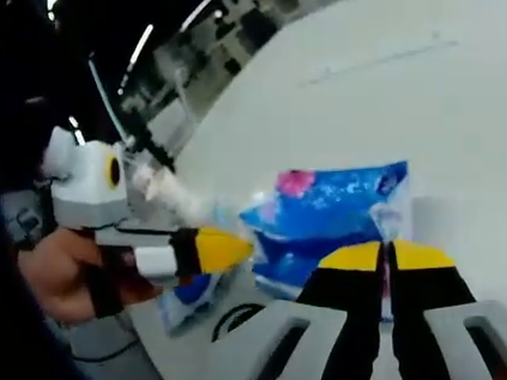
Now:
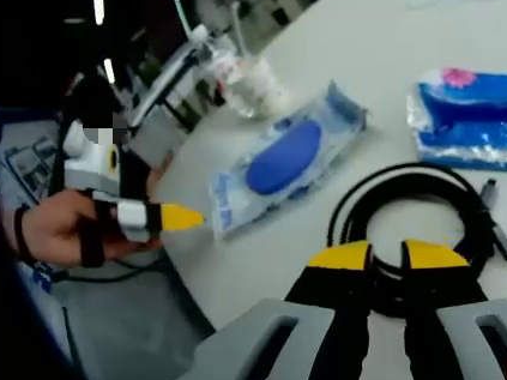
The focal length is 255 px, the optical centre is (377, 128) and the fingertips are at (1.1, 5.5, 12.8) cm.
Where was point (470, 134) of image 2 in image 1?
[294, 267]
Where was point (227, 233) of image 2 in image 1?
[168, 331]
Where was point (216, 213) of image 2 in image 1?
[159, 315]
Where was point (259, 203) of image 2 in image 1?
[182, 310]
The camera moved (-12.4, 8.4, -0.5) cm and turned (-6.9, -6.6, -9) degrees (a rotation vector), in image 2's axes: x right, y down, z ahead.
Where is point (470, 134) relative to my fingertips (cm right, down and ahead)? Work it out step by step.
In image 1: (294, 267)
Lens distortion: too large to triangulate
Estimated depth ≈ 19.4 cm
Right of the camera ≈ 7.4 cm
Down from the camera ≈ 0.5 cm
Offset = (right, down, depth) − fingertips = (7.4, 0.5, 19.4) − (1.1, 5.5, 12.8) = (6.3, -5.0, 6.6) cm
Would closing now pinch that exact spot? no
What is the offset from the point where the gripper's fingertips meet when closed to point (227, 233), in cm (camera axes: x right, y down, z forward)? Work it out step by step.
In image 1: (168, 331)
Lens distortion: too large to triangulate
Estimated depth ≈ 21.6 cm
Right of the camera ≈ -15.7 cm
Down from the camera ≈ 11.0 cm
Offset = (right, down, depth) − fingertips = (-15.7, 11.0, 21.6) − (1.1, 5.5, 12.8) = (-16.8, 5.5, 8.8) cm
Would closing now pinch that exact spot? no
